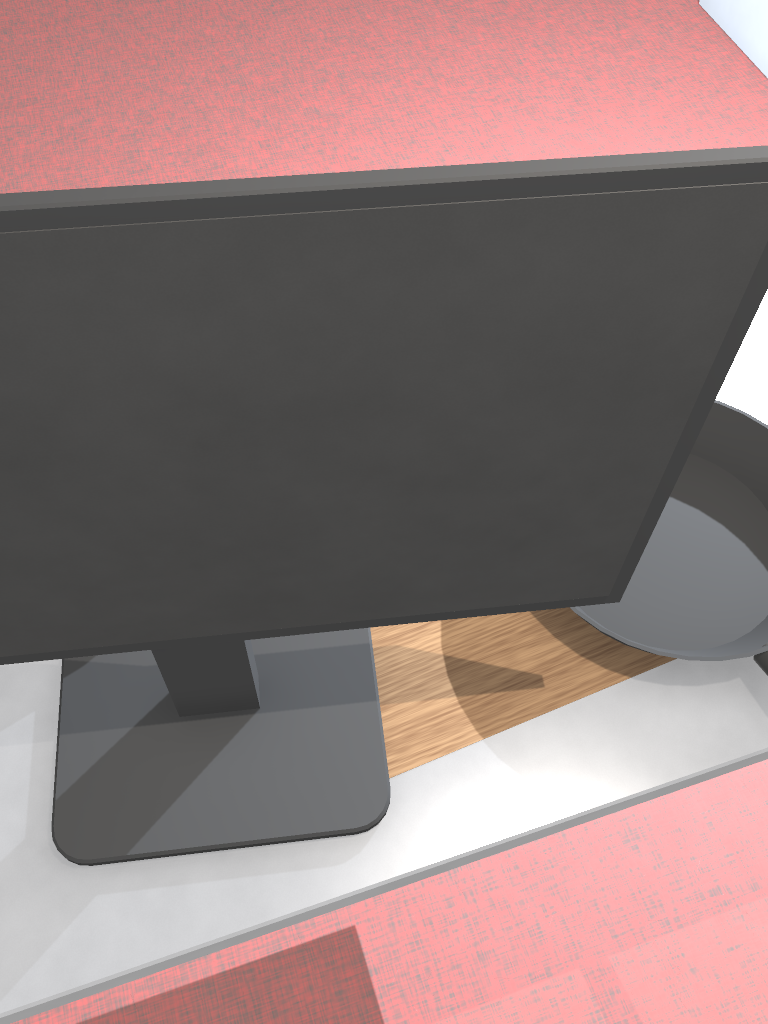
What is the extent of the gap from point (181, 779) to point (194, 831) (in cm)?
3.6

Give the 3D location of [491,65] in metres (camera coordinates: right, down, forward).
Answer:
(0.291, -1.208, 2.622)

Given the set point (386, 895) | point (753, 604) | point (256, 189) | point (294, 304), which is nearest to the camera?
point (256, 189)

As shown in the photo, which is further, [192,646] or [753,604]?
[753,604]

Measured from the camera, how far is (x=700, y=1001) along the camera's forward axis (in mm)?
1379

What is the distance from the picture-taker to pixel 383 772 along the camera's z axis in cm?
64.5

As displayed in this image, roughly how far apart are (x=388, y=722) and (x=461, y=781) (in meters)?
0.064

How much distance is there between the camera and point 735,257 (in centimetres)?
34.8

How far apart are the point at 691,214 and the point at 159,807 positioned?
1.604 ft

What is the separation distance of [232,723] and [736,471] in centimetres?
44.7

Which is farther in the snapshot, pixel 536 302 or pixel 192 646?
pixel 192 646

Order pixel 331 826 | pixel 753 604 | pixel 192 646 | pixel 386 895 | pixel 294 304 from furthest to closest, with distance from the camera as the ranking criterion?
pixel 386 895 > pixel 753 604 > pixel 331 826 > pixel 192 646 > pixel 294 304

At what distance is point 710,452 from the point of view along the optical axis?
2.610 feet

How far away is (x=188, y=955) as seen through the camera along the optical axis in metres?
0.601

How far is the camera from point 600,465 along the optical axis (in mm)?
450

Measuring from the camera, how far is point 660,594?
72.9 cm

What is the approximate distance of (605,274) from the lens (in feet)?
1.140

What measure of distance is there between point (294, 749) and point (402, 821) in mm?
86

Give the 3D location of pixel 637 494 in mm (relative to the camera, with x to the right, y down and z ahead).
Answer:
(124, -9, 475)

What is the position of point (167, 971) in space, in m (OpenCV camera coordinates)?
(-0.310, 0.658, 1.388)

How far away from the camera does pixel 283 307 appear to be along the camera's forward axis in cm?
34.2

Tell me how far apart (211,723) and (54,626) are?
7.01 inches

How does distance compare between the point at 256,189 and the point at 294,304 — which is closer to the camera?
the point at 256,189
